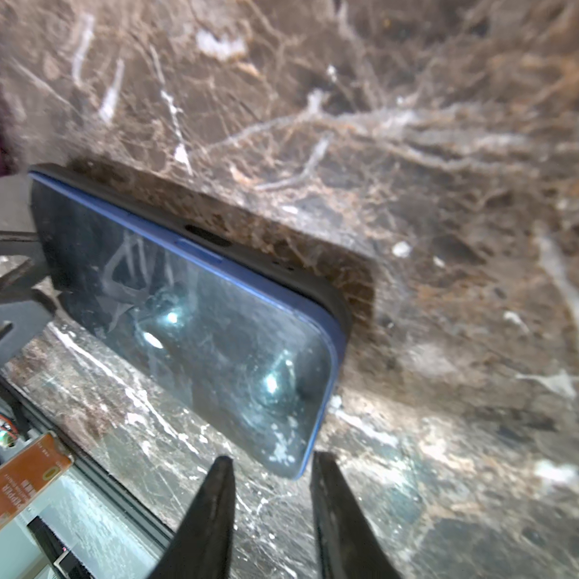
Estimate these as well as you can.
If the gripper moves 10 mm in the direction it points, is it still short of the phone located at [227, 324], or not?
(a) Yes
(b) No
a
For the phone, give the up-or-down offset from the gripper's boresight in the wrist image.
(a) 33 mm down
(b) 33 mm up
b
Compared with the jaws, is the phone on the left or the right?
(a) left
(b) right
a
